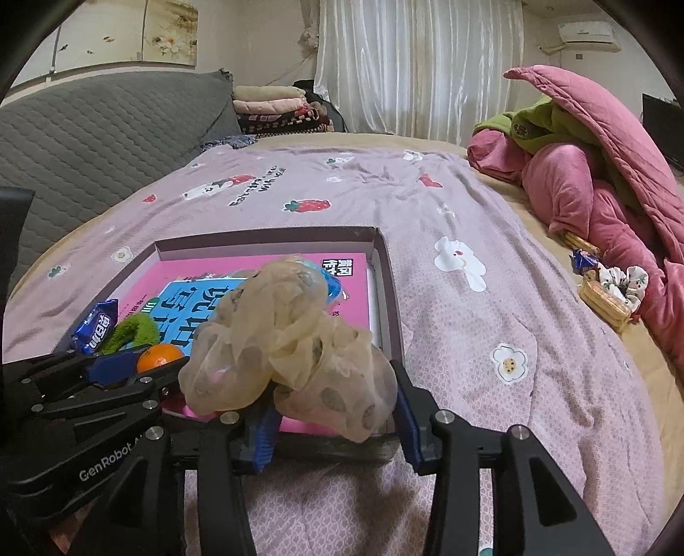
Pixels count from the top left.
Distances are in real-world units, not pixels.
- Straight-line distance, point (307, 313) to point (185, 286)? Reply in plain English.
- The distance from point (307, 313) to point (185, 286) is 22 centimeters.
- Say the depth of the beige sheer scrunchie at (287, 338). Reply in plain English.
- The beige sheer scrunchie at (287, 338) lies at roughly 9 centimeters from the camera.
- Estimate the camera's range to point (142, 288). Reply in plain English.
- Point (142, 288) sits 25 centimeters from the camera.
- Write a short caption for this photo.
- Robot gripper holding a scrunchie over a bed
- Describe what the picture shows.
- A black robotic gripper holds a sheer beige scrunchie above a shallow box with a pink bottom and a few small items, on a bed with a pale purple patterned sheet and a pink quilt bunched up at the right.
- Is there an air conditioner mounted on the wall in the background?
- Yes, a white air conditioner is mounted high on the wall at the right.
